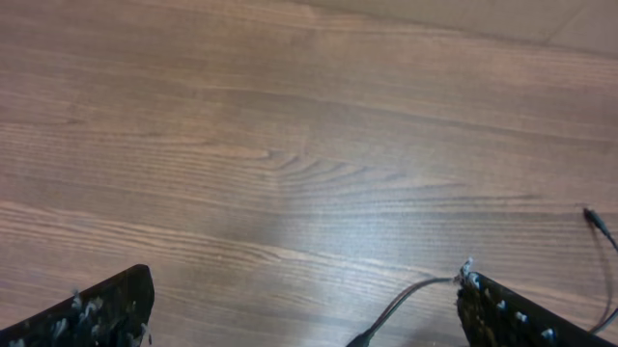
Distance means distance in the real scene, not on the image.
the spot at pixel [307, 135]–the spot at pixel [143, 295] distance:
36 centimeters
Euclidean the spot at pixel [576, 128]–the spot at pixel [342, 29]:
38 centimeters
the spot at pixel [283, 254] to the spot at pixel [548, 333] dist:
34 centimeters
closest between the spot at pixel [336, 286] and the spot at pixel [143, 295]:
The spot at pixel [143, 295]
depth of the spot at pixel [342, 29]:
49 centimeters
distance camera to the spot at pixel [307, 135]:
43 centimeters
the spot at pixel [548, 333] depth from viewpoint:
6 centimeters
